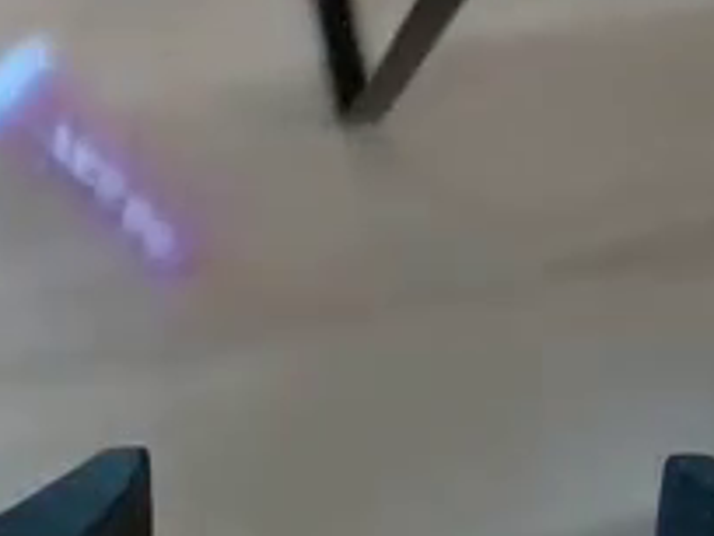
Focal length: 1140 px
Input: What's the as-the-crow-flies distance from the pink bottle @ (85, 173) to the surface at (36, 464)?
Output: Roughly 7.5 centimeters in a straight line.
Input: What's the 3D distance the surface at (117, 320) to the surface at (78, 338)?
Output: It's about 1.1 centimeters.
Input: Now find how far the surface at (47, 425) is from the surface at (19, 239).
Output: It's about 4.8 centimeters.
